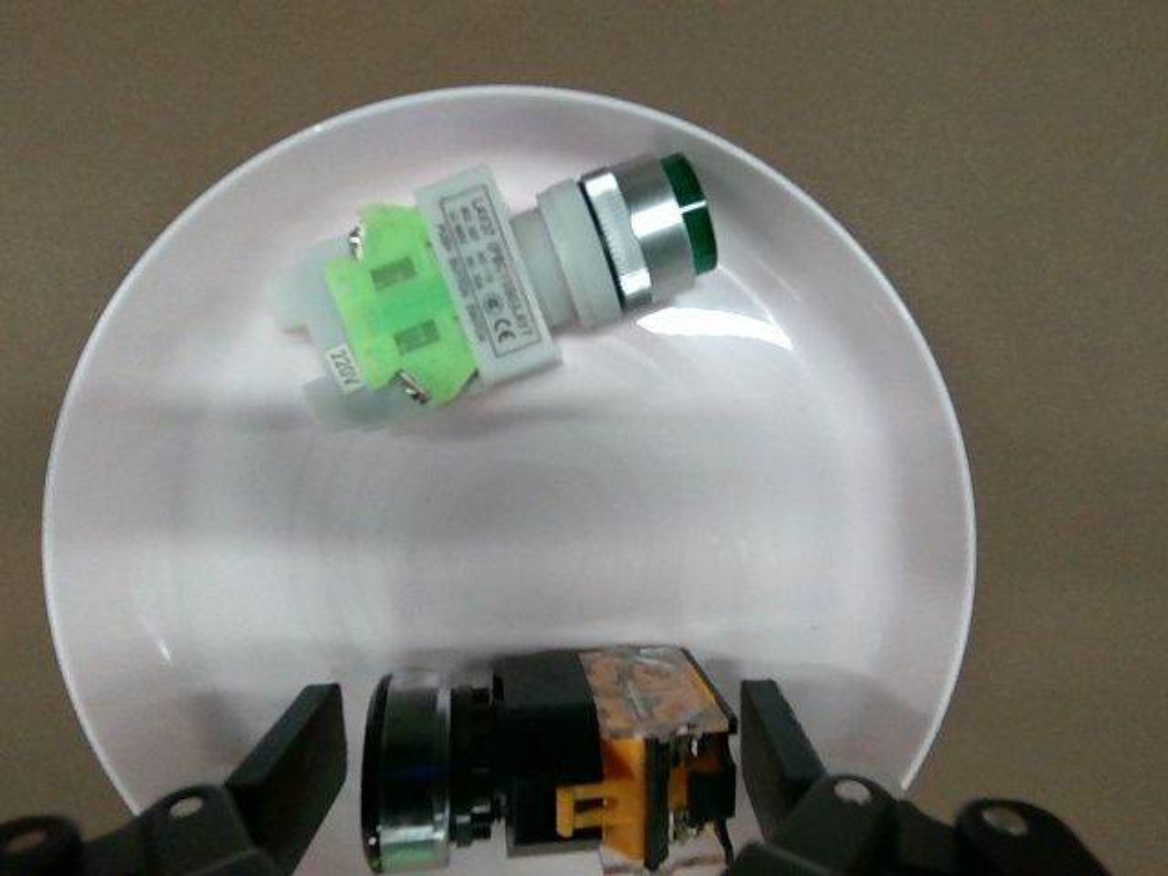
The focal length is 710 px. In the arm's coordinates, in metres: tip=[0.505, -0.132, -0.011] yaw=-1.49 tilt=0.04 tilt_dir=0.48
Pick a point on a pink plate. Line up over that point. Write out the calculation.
Pink plate: pixel (219, 548)
Going straight down, the gripper lands at: (541, 697)
Offset right in the picture ~ -0.070 m
Offset up in the picture ~ 0.037 m
Picture right, in the arm's axes = (cos(yaw), sin(yaw)) = (cos(-1.49), sin(-1.49)) = (0.081, -0.997)
Picture up, in the arm's axes = (-sin(yaw), cos(yaw)) = (0.997, 0.081)
Move = offset right * picture right + offset up * picture up = -0.070 * (0.081, -0.997) + 0.037 * (0.997, 0.081) = (0.031, 0.073) m
Target = tip + move = (0.505, -0.132) + (0.031, 0.073) = (0.536, -0.059) m
Distance to move = sqrt(0.031**2 + 0.073**2) = 0.079 m
Lined up already (within 0.02 m)? 0.079 >= 0.02, so no
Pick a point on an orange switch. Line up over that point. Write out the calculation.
Orange switch: pixel (584, 732)
Going straight down, the gripper lands at: (541, 697)
Offset right in the picture ~ 0.011 m
Offset up in the picture ~ 0.009 m (measured parallel to the ground, though from here the point appears below the landing spot)
Picture right, in the arm's axes = (cos(yaw), sin(yaw)) = (cos(-1.49), sin(-1.49)) = (0.081, -0.997)
Picture up, in the arm's axes = (-sin(yaw), cos(yaw)) = (0.997, 0.081)
Move = offset right * picture right + offset up * picture up = 0.011 * (0.081, -0.997) + 0.009 * (0.997, 0.081) = (0.010, -0.010) m
Target = tip + move = (0.505, -0.132) + (0.010, -0.010) = (0.515, -0.142) m
Distance to move = sqrt(0.010**2 + (-0.010)**2) = 0.014 m
Lined up already (within 0.02 m)? 0.014 < 0.02, so yes
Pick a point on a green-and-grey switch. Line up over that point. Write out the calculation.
Green-and-grey switch: pixel (486, 294)
Going straight down, the gripper lands at: (541, 697)
Offset right in the picture ~ -0.006 m
Offset up in the picture ~ 0.088 m
Picture right, in the arm's axes = (cos(yaw), sin(yaw)) = (cos(-1.49), sin(-1.49)) = (0.081, -0.997)
Picture up, in the arm's axes = (-sin(yaw), cos(yaw)) = (0.997, 0.081)
Move = offset right * picture right + offset up * picture up = -0.006 * (0.081, -0.997) + 0.088 * (0.997, 0.081) = (0.087, 0.013) m
Target = tip + move = (0.505, -0.132) + (0.087, 0.013) = (0.592, -0.119) m
Distance to move = sqrt(0.087**2 + 0.013**2) = 0.088 m
Lined up already (within 0.02 m)? 0.088 >= 0.02, so no
